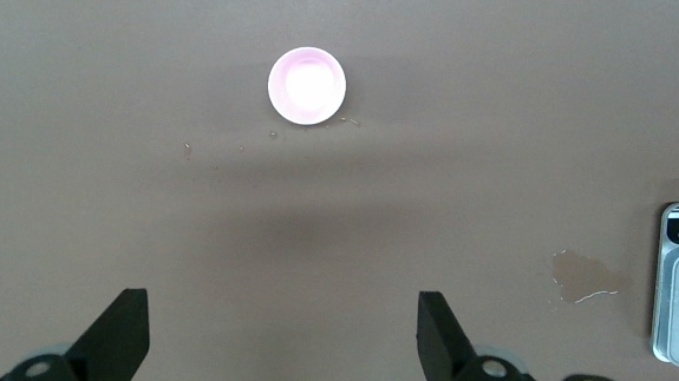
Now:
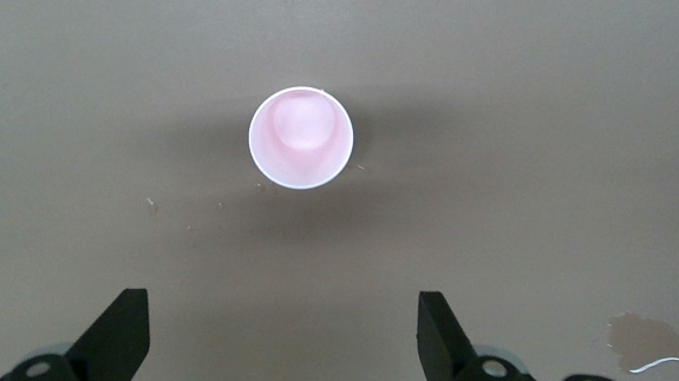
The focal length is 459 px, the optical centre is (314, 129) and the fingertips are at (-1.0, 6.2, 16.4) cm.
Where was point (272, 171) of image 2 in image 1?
[284, 112]
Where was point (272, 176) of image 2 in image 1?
[284, 115]
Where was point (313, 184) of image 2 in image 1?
[315, 121]
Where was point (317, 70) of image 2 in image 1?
[321, 42]
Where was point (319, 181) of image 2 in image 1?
[320, 119]
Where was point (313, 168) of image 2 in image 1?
[315, 114]
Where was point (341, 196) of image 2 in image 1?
[337, 145]
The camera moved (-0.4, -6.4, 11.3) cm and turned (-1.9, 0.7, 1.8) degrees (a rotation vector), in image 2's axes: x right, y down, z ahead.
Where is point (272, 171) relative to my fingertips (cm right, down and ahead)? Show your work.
Same point in image 1: (284, 112)
Lens distortion: small
Corrected for the turn = (284, 112) rotated by (1.9, -0.7, -1.8) degrees = (278, 98)
Parallax in y = 98 - 171 = -73 px
Pixels from centre = 98 - 129 = -31 px
Depth = (focal length * move down - pixels from centre * move ahead) / parallax = (459 * (-6.4) - (-31) * 11.3) / (-73) = (-2937.6 - (-350.3)) / (-73) = -2587.3 / (-73) = 35.4 cm
Right of the camera = (x - centre x) * depth / focal length = (272 - 314) * 35.4 / 459 = -3.2 cm
Down from the camera = (y - centre y) * depth / focal length = (171 - 129) * 35.4 / 459 = 3.2 cm
From the fingertips = (right, down, depth) - fingertips = (-3.2, 3.2, 35.4) - (-1.0, 6.2, 16.4) = (-2.2, -3.0, 19.0) cm
Would the fingertips close on that exact spot? no
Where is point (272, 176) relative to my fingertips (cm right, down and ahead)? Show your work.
Same point in image 1: (284, 115)
Lens distortion: small
Corrected for the turn = (284, 115) rotated by (1.9, -0.7, -1.8) degrees = (278, 101)
Parallax in y = 101 - 176 = -75 px
Pixels from centre = 101 - 129 = -28 px
Depth = (focal length * move down - pixels from centre * move ahead) / parallax = (459 * (-6.4) - (-28) * 11.3) / (-75) = (-2937.6 - (-316.4)) / (-75) = -2621.2 / (-75) = 34.9 cm
Right of the camera = (x - centre x) * depth / focal length = (272 - 314) * 34.9 / 459 = -3.2 cm
Down from the camera = (y - centre y) * depth / focal length = (176 - 129) * 34.9 / 459 = 3.6 cm
From the fingertips = (right, down, depth) - fingertips = (-3.2, 3.6, 34.9) - (-1.0, 6.2, 16.4) = (-2.2, -2.6, 18.5) cm
Would the fingertips close on that exact spot? no
